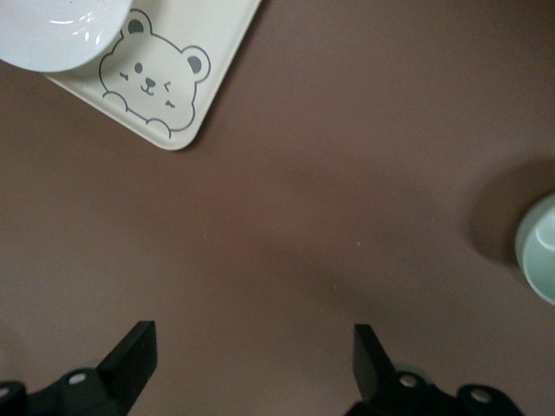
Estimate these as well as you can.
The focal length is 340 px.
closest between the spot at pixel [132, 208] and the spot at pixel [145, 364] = The spot at pixel [145, 364]
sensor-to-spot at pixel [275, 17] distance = 32.1 centimetres
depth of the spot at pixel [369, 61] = 32.0 centimetres
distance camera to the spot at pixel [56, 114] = 38.7 centimetres
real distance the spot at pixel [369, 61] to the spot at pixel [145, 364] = 31.0 centimetres
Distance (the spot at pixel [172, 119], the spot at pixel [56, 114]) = 14.5 centimetres
